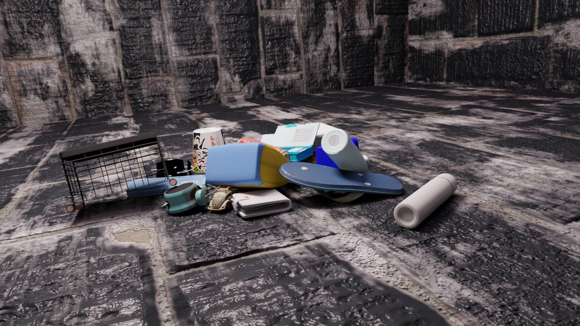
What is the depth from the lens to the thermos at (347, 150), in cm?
102.3
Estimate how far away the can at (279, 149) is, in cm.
123.8
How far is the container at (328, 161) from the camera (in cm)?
117.3
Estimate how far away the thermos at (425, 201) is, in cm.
85.6
